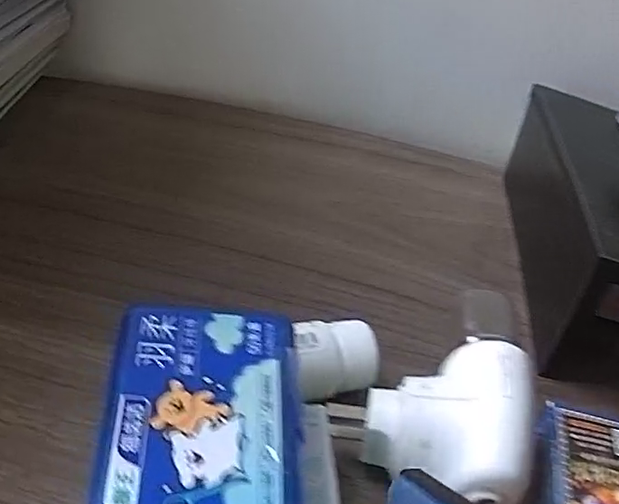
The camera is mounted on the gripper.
Now find how far the point at column 445, row 185 is from the point at column 551, row 109.
a: 18.8 centimeters
b: 9.0 centimeters
b
is the point at column 5, row 42 more distant from the lens than the point at column 472, row 147
a: No
b: Yes
a
Please tell me the depth of the point at column 551, row 109 as seen from the camera.
a: 39.5 centimeters
b: 22.4 centimeters
a
Please report the distance between the lens and the point at column 248, row 218.
a: 59.3 centimeters
b: 37.6 centimeters
c: 15.1 centimeters
d: 23.9 centimeters
b
